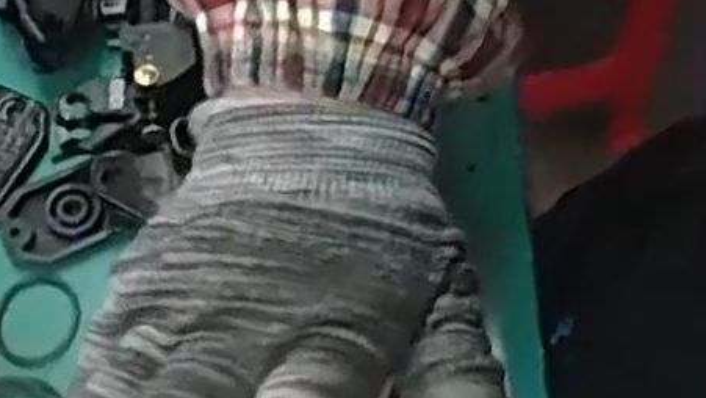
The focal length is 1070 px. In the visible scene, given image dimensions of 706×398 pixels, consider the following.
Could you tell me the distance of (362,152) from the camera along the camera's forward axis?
0.870 ft

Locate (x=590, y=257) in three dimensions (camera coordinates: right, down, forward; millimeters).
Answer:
(127, 31, 576)

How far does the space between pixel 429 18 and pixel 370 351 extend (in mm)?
88

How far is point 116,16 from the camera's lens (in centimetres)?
40.2

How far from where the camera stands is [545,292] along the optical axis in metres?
0.586

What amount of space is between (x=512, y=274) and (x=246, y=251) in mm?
168

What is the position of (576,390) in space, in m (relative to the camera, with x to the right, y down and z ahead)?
(0.122, 0.104, 0.584)

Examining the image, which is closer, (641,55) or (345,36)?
(345,36)

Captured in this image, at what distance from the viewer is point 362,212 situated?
0.252 meters

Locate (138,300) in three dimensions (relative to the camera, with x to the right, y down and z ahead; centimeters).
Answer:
(-5.1, 2.4, 25.3)

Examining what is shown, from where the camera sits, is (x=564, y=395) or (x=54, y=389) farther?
(x=564, y=395)

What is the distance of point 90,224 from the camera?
37.5 centimetres

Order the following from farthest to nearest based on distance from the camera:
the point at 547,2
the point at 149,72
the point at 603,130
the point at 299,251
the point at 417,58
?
the point at 603,130, the point at 547,2, the point at 149,72, the point at 417,58, the point at 299,251

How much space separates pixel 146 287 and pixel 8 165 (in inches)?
6.20

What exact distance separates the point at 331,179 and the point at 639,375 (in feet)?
1.201

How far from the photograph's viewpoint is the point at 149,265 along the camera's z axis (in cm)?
25.1

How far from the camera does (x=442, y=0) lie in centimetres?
27.3

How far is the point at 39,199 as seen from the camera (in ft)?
1.248

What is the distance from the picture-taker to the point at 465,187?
405 millimetres

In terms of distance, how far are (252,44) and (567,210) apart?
1.132 ft

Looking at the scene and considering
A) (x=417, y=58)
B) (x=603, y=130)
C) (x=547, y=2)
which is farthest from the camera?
(x=603, y=130)

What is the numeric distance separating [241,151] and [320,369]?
0.069m

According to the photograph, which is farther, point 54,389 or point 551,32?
point 551,32
